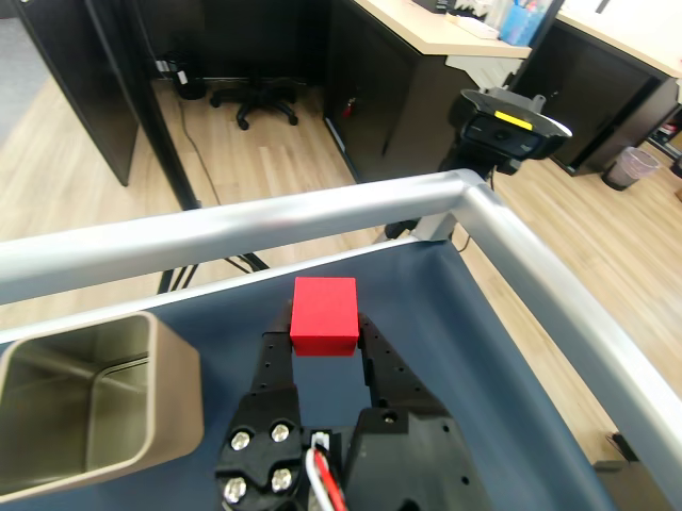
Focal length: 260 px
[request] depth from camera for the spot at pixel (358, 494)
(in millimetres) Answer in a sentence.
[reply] The spot at pixel (358, 494) sits 63 millimetres from the camera.
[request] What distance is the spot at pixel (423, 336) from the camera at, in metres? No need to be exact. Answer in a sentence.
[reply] In this image, the depth of the spot at pixel (423, 336) is roughly 0.25 metres.
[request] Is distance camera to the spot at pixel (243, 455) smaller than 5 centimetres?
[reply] Nope.
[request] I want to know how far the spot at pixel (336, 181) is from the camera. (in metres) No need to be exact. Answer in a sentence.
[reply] The spot at pixel (336, 181) has a depth from the camera of 1.46 metres.
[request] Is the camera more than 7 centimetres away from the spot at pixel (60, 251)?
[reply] Yep.
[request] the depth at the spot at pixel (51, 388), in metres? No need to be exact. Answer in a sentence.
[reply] The spot at pixel (51, 388) has a depth from the camera of 0.17 metres.
